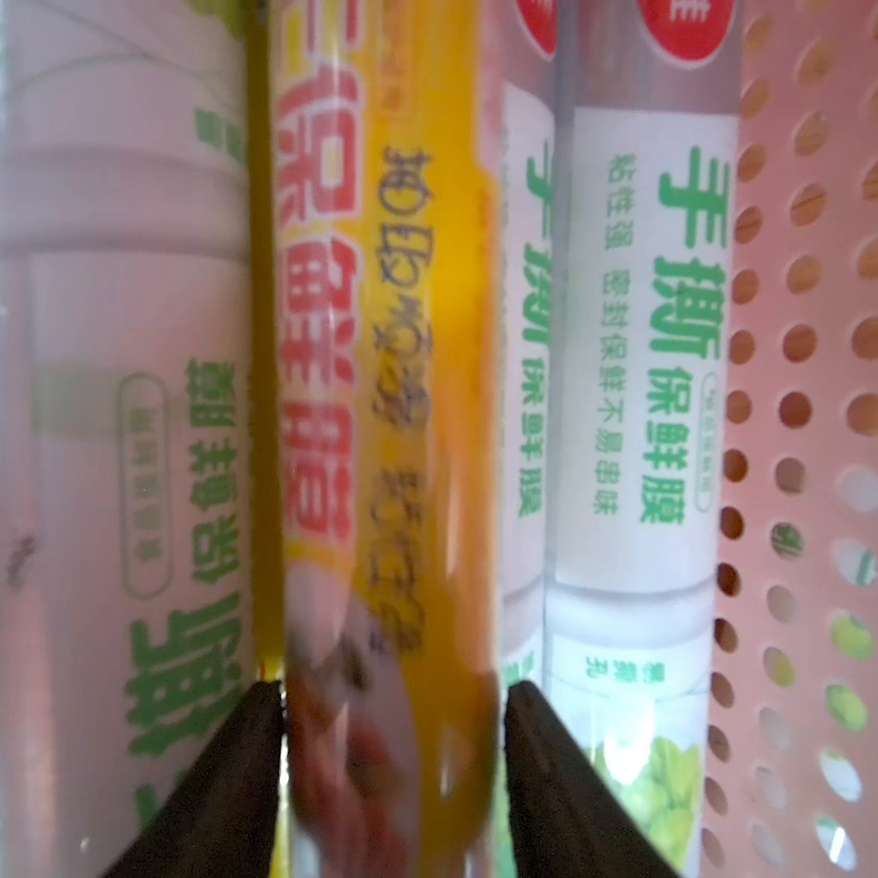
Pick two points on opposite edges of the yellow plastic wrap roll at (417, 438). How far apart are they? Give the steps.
True span ~ 3.3 cm
Edges: (279, 438), (494, 438)
Apparent span = 494 - 279 = 215 px
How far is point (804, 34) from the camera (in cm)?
11.0
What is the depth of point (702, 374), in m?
0.115
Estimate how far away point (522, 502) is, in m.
0.107
